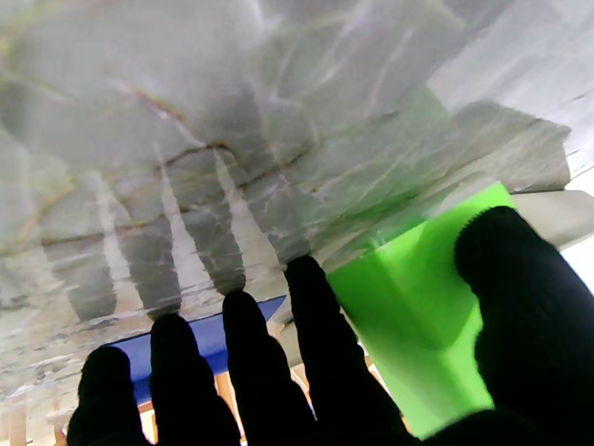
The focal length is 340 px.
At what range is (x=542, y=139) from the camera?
0.476ft

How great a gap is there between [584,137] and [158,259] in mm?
205

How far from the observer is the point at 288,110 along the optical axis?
0.221 feet

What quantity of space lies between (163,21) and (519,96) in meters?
0.102

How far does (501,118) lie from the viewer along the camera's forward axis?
0.110m

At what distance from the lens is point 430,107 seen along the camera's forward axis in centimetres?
8.7

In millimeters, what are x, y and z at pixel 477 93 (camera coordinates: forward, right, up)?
(90, 48, 34)

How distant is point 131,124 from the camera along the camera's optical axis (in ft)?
0.181

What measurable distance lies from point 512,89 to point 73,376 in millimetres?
260

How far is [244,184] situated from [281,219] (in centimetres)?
3.0

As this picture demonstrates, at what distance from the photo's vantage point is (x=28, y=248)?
73 millimetres

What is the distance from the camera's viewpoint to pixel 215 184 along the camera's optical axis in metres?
0.080

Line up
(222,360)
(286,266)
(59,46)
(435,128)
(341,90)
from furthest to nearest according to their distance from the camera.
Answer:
(222,360) → (286,266) → (435,128) → (341,90) → (59,46)

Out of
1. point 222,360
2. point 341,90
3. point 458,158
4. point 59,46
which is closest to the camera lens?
point 59,46

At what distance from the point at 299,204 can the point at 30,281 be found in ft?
0.250

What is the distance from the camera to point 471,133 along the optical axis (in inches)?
4.36

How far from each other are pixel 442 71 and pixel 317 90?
0.104ft

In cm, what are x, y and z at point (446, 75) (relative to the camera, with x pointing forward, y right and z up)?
(7.8, 3.4, 3.4)

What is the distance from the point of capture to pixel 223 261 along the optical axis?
126 millimetres

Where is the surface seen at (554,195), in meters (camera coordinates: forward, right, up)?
(0.241, 0.183, 0.020)

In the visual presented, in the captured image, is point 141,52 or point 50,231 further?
point 50,231

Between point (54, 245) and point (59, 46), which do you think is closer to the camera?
point (59, 46)

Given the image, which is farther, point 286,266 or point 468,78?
point 286,266
